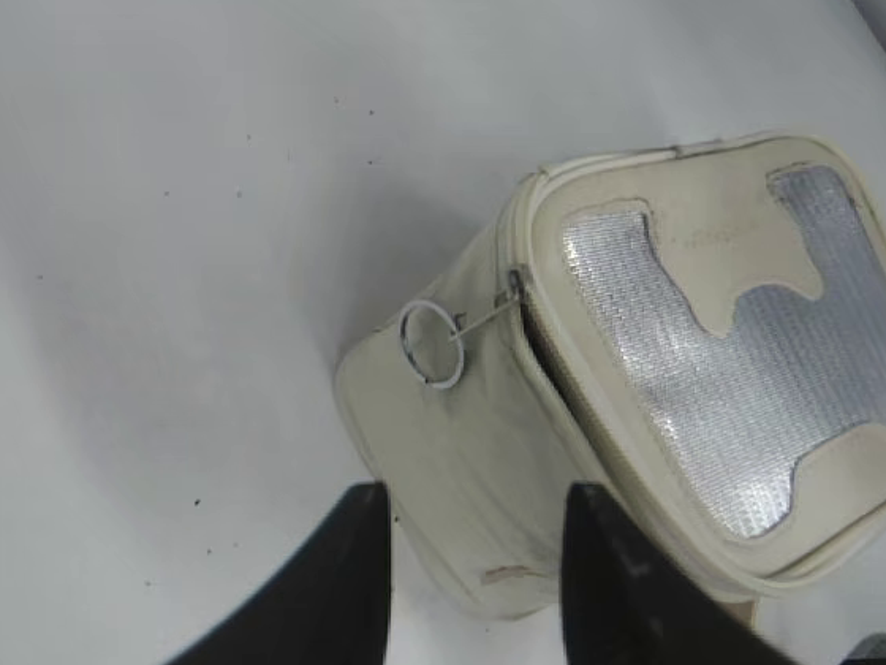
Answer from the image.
Q: Is the target, the zipper at (537, 322), left or right of where the fingers are?
A: right
Q: 5 cm forward along the gripper axis — would that still leave it short of the zipper at (537, 322)?
A: Yes.
